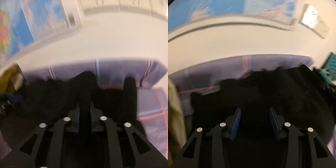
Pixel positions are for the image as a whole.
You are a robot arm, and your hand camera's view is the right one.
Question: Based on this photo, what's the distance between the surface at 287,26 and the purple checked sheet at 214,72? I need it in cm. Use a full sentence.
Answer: The surface at 287,26 and the purple checked sheet at 214,72 sit about 25 cm from each other.

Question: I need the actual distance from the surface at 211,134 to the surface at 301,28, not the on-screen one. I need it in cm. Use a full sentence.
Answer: The Euclidean distance from the surface at 211,134 to the surface at 301,28 measures 36 cm.

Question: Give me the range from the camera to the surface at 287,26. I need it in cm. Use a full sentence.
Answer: From the viewpoint of this photo, the surface at 287,26 is 18 cm away.

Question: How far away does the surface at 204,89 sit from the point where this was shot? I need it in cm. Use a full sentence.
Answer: Seen from the camera, the surface at 204,89 lies at a depth of 20 cm.

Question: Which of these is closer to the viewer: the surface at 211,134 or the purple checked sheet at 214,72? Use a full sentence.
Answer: Checking the surface at 211,134 against the purple checked sheet at 214,72, the one with less depth is the surface at 211,134.

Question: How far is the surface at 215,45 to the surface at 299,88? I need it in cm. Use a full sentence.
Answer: As the crow flies, the surface at 215,45 to the surface at 299,88 is 25 cm.

